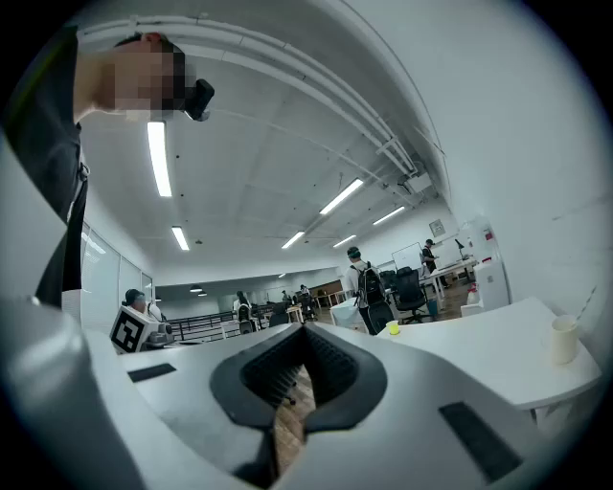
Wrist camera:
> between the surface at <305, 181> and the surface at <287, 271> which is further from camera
surface at <287, 271>
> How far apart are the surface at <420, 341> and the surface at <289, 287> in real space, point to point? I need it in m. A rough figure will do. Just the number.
5.7
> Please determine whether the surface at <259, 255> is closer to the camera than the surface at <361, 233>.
Yes.
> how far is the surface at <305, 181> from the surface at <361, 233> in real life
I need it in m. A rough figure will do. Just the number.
3.9
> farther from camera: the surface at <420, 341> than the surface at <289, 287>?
No.
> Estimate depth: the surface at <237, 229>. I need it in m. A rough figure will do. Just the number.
4.5
